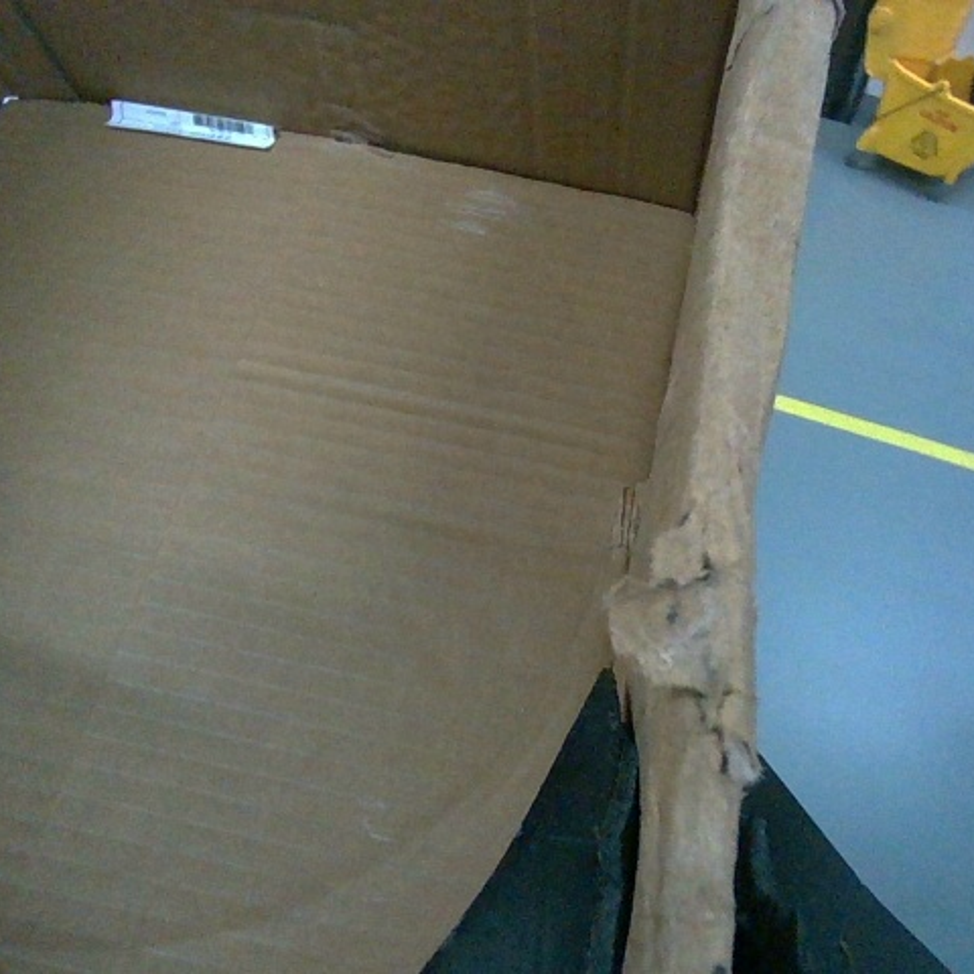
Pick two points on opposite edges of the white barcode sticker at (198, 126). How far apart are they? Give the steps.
Actual span ≈ 6.7 cm
Endpoints: (111, 113), (275, 138)
Span in pixels = sqrt((275 - 111)^2 + (138 - 113)^2) = 166 px
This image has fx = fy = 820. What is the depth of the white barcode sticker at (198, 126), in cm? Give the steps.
Distance from the camera = focal length * actual span / span in pixels = 820 * 6.7 / 166 = 33.1 cm
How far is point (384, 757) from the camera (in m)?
0.229
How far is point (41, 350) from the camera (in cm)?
27.8
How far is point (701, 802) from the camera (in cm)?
7.1
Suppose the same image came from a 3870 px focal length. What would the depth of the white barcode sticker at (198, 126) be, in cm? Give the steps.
Distance from the camera = focal length * actual span / span in pixels = 3870 * 6.7 / 166 = 156.2 cm
